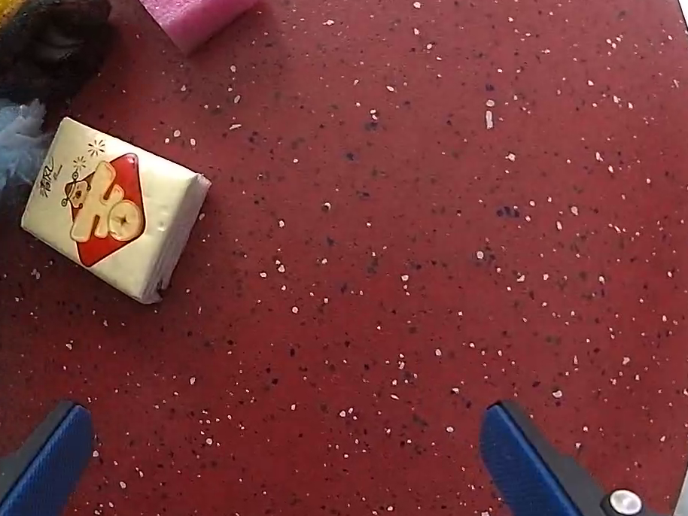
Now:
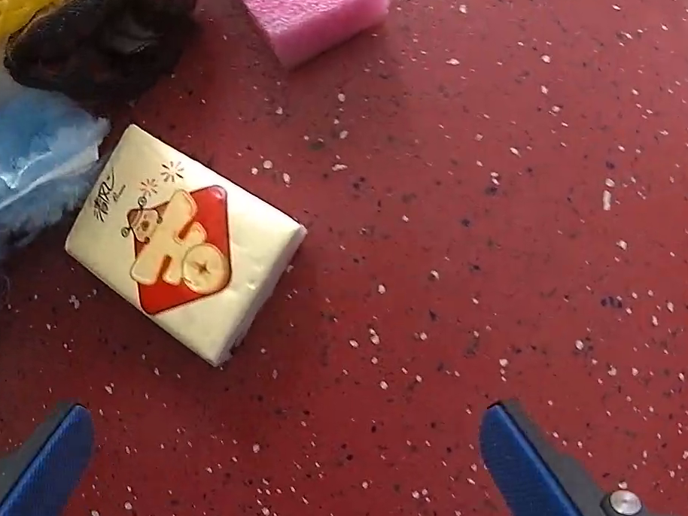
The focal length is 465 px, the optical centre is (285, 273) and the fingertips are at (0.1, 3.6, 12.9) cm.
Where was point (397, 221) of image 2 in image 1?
[289, 164]
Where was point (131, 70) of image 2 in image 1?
[61, 74]
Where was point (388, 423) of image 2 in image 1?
[304, 345]
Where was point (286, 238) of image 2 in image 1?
[184, 185]
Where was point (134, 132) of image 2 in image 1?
[67, 122]
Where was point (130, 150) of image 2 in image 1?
[64, 137]
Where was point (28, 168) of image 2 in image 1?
out of view
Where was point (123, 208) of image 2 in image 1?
[61, 184]
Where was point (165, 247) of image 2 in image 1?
[94, 208]
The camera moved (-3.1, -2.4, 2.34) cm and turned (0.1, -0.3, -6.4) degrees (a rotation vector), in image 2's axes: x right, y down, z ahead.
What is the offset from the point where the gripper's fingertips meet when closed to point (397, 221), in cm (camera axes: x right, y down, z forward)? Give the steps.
Match in image 1: (289, 164)
Lens distortion: small
Corrected for the turn = (289, 164) rotated by (-0.1, 0.3, 6.4) degrees = (304, 166)
Disparity in x = 304 - 397 = -93 px
Pixels from centre = 304 - 285 = 19 px
Depth = (focal length × move right - pixels from centre × move ahead) / disparity = (465 × (-3.1) - 19 × 2.34) / (-93) = (-1441.5 - 44.46) / (-93) = -1485.96 / (-93) = 16.0 cm
Right of the camera = (x - centre x) × depth / focal length = (397 - 285) × 16.0 / 465 = 3.9 cm
Down from the camera = (y - centre y) × depth / focal length = (221 - 273) × 16.0 / 465 = -1.8 cm
Offset = (right, down, depth) - fingertips = (3.9, -1.8, 16.0) - (0.1, 3.6, 12.9) = (3.8, -5.4, 3.1) cm
Between the fingers? no
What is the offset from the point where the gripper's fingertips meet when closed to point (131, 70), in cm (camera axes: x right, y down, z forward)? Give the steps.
Match in image 1: (61, 74)
Lens distortion: too large to triangulate
Depth ≈ 15.3 cm
Right of the camera ≈ -5.7 cm
Down from the camera ≈ -7.5 cm
Offset = (right, down, depth) - fingertips = (-5.7, -7.5, 15.3) - (0.1, 3.6, 12.9) = (-5.8, -11.1, 2.4) cm
Between the fingers? no
